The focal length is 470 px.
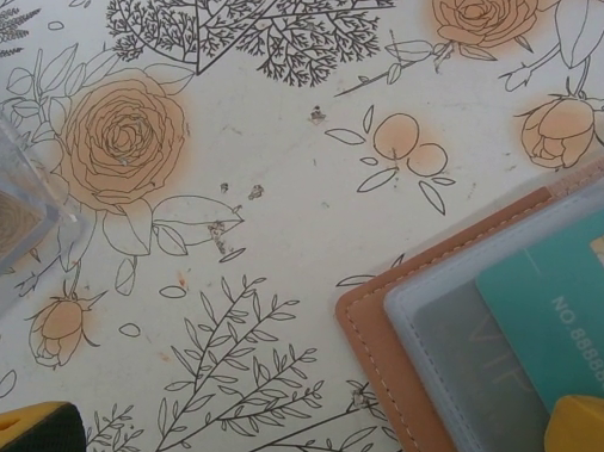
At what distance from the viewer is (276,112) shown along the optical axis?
130 mm

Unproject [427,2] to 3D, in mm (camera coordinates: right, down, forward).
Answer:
(34, -60, 128)

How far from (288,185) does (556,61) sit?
7.4 centimetres

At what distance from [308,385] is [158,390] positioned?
40 mm

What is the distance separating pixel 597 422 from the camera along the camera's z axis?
0.252ft

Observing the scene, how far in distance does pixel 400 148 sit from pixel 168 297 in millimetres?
72

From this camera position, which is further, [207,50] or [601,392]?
[207,50]

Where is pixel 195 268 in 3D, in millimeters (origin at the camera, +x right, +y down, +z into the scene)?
(-29, 12, 125)

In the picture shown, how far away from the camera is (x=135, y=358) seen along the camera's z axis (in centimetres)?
12.4

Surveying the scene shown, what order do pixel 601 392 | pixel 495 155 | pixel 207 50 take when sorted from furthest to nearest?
pixel 207 50 → pixel 495 155 → pixel 601 392

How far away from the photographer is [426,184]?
0.118m

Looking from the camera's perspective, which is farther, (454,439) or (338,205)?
(338,205)

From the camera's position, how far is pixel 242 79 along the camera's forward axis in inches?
5.26

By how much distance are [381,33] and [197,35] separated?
53 millimetres

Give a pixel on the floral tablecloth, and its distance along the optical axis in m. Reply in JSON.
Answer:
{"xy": [287, 177], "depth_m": 0.126}

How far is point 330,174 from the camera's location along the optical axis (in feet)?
0.405

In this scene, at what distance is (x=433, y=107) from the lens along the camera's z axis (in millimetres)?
122

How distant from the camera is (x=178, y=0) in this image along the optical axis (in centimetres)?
14.3
